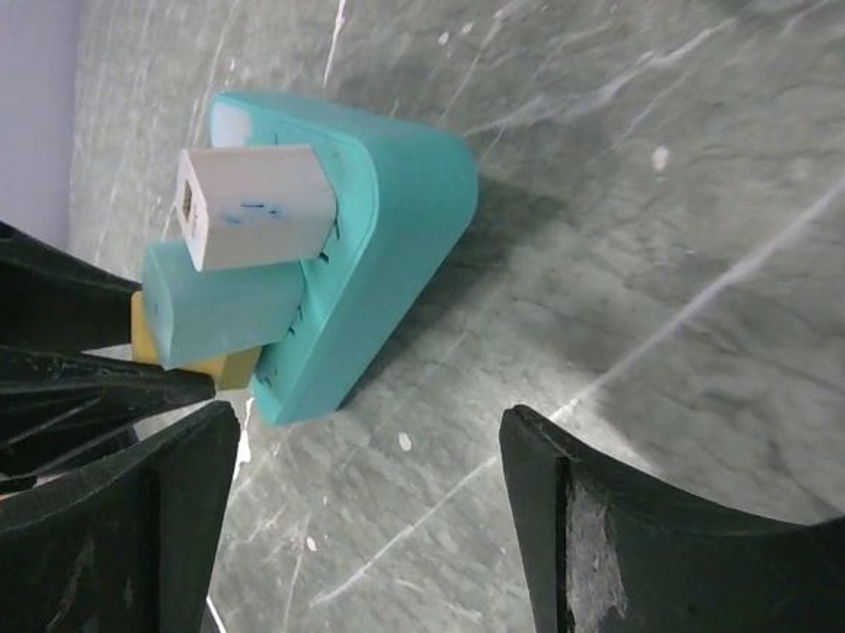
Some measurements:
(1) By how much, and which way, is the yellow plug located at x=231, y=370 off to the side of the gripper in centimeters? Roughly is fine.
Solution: Left 6 centimetres
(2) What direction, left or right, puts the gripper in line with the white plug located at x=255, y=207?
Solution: Left
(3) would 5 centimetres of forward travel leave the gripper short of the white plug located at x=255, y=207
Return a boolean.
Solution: False
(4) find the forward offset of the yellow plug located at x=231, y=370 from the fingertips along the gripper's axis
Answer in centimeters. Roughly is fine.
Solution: 5 centimetres
